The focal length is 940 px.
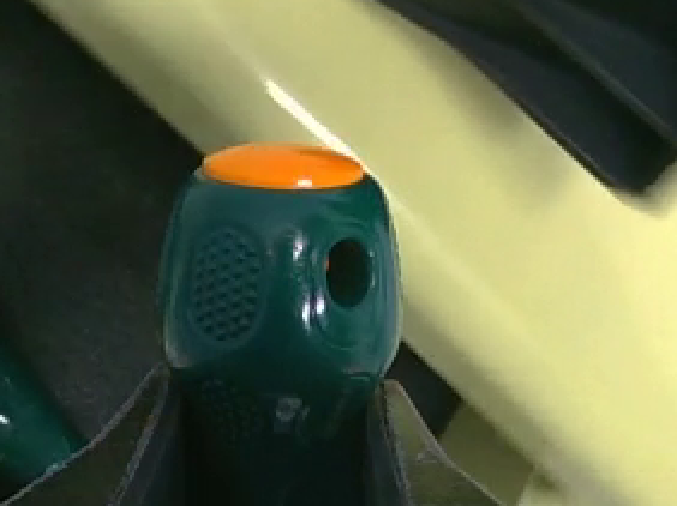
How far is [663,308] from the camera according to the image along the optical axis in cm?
23.6

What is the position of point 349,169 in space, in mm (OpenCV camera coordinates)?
(1, -11, 127)

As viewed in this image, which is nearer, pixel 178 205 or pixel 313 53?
pixel 178 205

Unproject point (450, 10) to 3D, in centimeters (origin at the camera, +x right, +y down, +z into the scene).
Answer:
(2.1, -4.6, 18.0)

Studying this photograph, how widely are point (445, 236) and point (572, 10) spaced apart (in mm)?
59

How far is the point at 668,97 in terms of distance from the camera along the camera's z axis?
16.3cm

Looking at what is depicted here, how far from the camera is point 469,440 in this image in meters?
0.312

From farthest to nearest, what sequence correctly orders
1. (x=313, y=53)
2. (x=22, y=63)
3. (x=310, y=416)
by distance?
1. (x=22, y=63)
2. (x=313, y=53)
3. (x=310, y=416)

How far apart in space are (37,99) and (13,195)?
0.028 metres

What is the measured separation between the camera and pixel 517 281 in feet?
0.704

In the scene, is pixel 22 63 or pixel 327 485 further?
pixel 22 63

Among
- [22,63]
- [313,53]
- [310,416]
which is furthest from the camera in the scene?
[22,63]

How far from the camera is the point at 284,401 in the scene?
123 millimetres

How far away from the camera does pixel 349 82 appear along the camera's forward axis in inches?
7.68

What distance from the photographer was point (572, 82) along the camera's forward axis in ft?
0.592

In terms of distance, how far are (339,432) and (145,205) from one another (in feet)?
0.540

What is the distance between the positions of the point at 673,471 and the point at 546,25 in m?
0.129

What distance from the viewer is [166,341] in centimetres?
12.8

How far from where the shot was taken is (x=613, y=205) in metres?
0.229

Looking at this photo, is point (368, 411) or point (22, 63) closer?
point (368, 411)

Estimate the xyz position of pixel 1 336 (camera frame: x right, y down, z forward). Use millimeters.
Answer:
(-91, 23, 253)

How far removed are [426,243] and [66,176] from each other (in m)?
0.116

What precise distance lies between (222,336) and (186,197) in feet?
0.065
